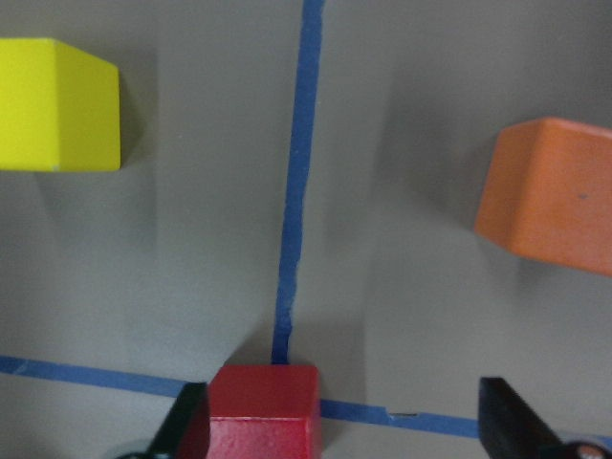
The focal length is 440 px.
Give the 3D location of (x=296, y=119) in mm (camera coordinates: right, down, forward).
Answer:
(-5, -51, 204)

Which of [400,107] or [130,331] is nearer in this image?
[400,107]

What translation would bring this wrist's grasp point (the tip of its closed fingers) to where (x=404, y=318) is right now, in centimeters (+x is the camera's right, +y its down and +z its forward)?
(3.4, -1.5, 5.2)

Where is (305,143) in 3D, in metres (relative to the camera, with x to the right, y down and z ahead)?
(-0.001, -0.040, 0.205)

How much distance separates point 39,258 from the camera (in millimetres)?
226

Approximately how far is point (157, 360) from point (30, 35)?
16.8 centimetres

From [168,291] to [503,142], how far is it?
0.555ft

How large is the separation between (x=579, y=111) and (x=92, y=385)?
0.270 meters

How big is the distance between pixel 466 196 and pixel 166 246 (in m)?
0.144

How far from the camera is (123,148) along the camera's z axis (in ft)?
0.695

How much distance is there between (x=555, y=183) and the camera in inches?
5.97

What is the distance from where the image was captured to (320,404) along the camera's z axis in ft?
0.729

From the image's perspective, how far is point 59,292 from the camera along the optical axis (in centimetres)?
22.7

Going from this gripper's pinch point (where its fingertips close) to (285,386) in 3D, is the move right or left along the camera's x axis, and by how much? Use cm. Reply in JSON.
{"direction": "left", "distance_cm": 2.2}

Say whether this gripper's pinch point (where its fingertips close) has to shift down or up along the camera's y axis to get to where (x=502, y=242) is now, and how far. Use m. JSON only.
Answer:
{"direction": "up", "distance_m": 0.053}

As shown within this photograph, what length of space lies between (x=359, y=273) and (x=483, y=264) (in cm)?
5.7

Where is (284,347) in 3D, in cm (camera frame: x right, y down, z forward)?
(-1.2, 5.8, 22.0)

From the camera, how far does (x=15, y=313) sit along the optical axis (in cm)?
23.1

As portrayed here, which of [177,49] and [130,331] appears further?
[130,331]

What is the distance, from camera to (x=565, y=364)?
0.682ft

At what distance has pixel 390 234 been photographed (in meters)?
0.207

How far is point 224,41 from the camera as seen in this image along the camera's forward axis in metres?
0.202

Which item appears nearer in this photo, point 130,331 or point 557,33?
point 557,33

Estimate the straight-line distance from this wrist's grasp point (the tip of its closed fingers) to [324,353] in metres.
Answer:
0.058

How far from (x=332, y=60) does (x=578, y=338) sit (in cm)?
17.0
